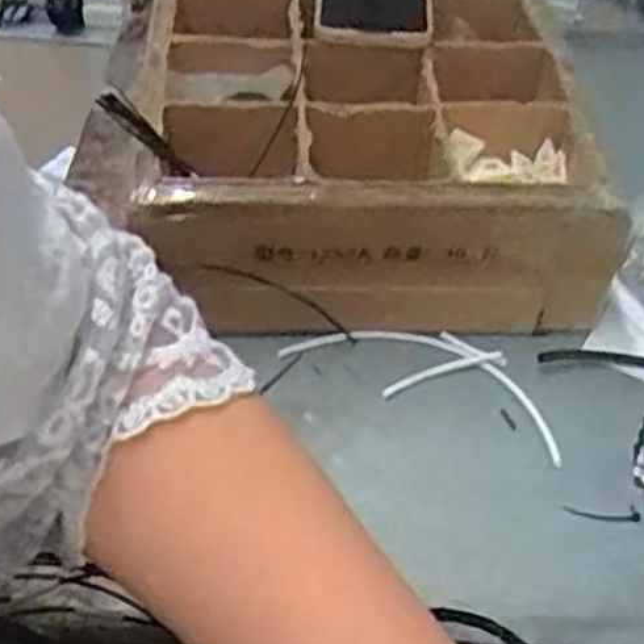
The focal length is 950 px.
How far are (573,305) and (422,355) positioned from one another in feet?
0.34

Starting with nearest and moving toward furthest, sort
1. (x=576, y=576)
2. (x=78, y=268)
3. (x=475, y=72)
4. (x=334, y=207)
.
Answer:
1. (x=78, y=268)
2. (x=576, y=576)
3. (x=334, y=207)
4. (x=475, y=72)

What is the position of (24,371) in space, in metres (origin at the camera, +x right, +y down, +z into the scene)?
(-0.087, 0.014, 0.279)

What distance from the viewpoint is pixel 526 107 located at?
0.59 m

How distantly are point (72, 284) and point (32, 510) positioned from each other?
0.08 metres

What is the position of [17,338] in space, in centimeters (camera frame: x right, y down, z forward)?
(-8.6, 0.5, 27.1)

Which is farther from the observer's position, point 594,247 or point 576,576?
point 594,247

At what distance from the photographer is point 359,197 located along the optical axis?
20.20 inches

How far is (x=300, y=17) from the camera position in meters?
0.65

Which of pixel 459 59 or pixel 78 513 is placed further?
pixel 459 59

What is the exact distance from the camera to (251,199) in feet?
1.69

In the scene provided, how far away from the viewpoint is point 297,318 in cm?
55.7

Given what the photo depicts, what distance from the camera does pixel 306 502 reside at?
299 mm

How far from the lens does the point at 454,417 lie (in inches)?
21.23

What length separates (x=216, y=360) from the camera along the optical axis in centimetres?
32.4

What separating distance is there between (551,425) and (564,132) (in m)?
0.18

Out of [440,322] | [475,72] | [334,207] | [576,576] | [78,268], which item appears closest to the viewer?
[78,268]

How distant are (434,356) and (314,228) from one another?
0.11 meters

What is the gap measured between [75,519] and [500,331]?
0.33 meters

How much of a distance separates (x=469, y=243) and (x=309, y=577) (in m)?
0.29

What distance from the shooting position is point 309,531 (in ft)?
0.96

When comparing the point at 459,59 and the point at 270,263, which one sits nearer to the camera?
the point at 270,263

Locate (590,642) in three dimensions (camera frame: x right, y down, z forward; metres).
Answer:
(0.125, 0.149, 0.439)
